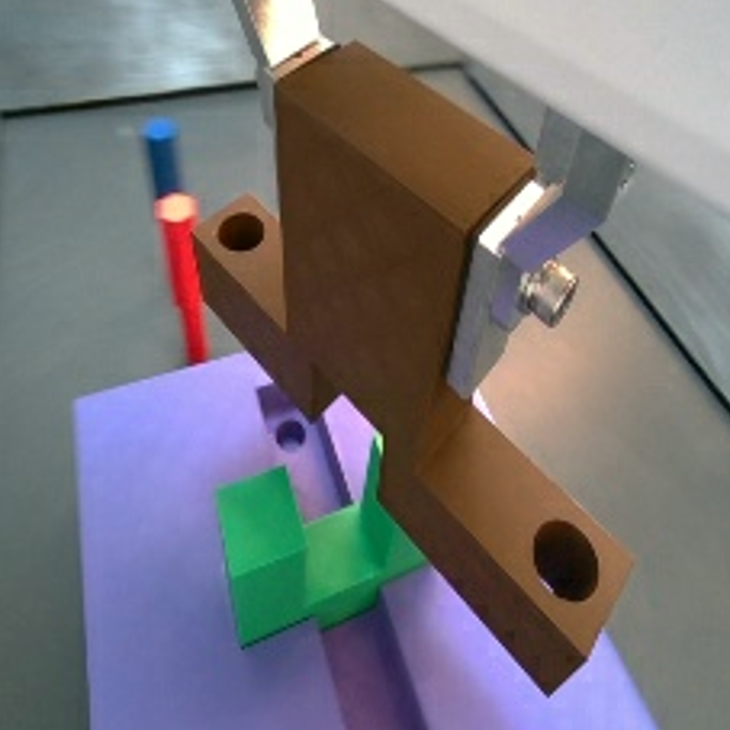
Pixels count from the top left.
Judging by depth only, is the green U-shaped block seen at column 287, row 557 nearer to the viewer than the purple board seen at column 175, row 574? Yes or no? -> yes
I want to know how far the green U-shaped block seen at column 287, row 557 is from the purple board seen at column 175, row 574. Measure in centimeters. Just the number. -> 7.8
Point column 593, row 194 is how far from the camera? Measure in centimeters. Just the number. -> 9.3
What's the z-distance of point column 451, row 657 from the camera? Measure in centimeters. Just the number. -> 23.2
